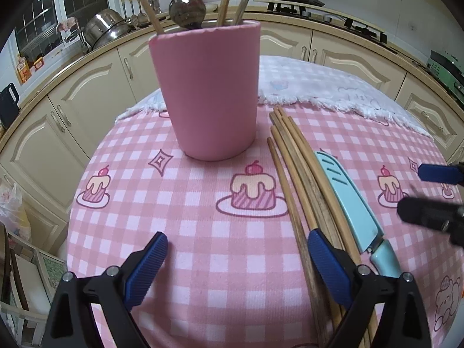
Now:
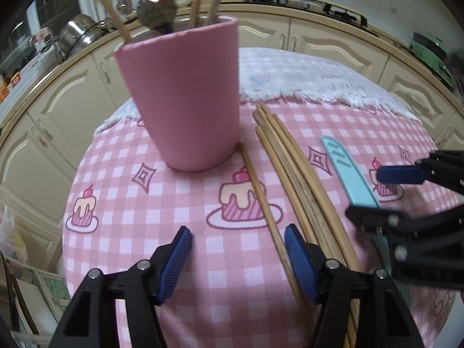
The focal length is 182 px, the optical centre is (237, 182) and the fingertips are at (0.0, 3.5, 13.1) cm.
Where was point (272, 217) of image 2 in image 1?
[279, 209]
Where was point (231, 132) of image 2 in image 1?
[247, 127]
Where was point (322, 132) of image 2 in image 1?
[334, 137]
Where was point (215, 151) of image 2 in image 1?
[231, 143]
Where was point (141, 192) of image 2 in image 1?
[156, 175]
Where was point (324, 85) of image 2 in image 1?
[339, 95]
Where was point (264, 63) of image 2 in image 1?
[283, 71]
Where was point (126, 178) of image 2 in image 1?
[142, 162]
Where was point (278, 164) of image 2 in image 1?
[290, 161]
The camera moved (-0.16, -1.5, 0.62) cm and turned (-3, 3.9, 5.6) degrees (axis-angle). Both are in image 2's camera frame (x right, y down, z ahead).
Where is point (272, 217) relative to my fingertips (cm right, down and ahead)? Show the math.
Same point in image 1: (279, 209)
Lens distortion: small
Without the rotation = (279, 209) rotated by (3, -3.9, -5.6) degrees = (268, 196)
Parallax in y = 196 - 217 = -21 px
Pixels from centre = 196 - 182 = 14 px
Depth = (focal length * move down - pixels from centre * move ahead) / parallax = (182 * (-1.5) - 14 * 0.62) / (-21) = (-273 - 8.68) / (-21) = -281.68 / (-21) = 13.4 cm
Right of the camera ~ 2.7 cm
Down from the camera ~ 2.7 cm
From the fingertips = (right, down, depth) - fingertips = (2.7, 2.7, 13.4) - (0.0, 3.5, 13.1) = (2.7, -0.8, 0.3) cm
Is that point where the fingertips would close? maybe
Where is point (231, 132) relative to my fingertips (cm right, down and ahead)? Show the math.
Same point in image 1: (247, 127)
Lens distortion: small
Without the rotation = (247, 127) rotated by (3, -3.9, -5.6) degrees = (229, 116)
Parallax in y = 116 - 132 = -16 px
Pixels from centre = 116 - 182 = -66 px
Depth = (focal length * move down - pixels from centre * move ahead) / parallax = (182 * (-1.5) - (-66) * 0.62) / (-16) = (-273 - (-40.92)) / (-16) = -232.08 / (-16) = 14.5 cm
Right of the camera = (x - centre x) * depth / focal length = (231 - 237) * 14.5 / 182 = -0.5 cm
Down from the camera = (y - centre y) * depth / focal length = (132 - 182) * 14.5 / 182 = -4.0 cm
From the fingertips = (right, down, depth) - fingertips = (-0.5, -4.0, 14.5) - (0.0, 3.5, 13.1) = (-0.5, -7.5, 1.4) cm
Is that point where the fingertips would close? no
